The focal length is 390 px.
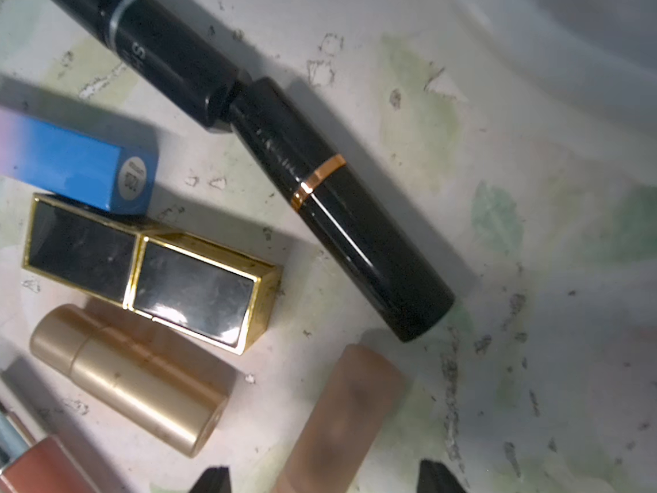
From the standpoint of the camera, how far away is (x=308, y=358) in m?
0.129

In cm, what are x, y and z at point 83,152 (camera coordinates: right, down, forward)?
(-7.4, -2.6, 11.4)

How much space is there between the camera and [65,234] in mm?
114

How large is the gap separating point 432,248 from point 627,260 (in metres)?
0.054

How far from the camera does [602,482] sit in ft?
0.393

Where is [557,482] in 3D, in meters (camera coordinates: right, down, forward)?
(0.071, 0.069, 0.121)

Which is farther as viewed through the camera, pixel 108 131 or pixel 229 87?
pixel 108 131

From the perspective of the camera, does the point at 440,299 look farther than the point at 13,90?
No

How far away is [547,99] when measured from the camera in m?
0.114

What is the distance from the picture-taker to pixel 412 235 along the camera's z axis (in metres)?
0.122

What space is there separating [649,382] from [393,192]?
91 mm

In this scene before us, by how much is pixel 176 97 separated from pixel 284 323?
0.073m

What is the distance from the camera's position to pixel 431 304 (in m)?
0.106

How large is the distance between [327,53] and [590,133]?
0.079 m

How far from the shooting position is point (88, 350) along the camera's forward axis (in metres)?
0.120

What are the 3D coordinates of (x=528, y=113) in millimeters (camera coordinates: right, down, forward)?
(57, -35, 115)

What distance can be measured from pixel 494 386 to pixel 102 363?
123 millimetres

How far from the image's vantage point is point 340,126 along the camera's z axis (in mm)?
122

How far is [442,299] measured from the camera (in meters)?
0.107

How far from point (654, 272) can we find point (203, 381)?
140 mm
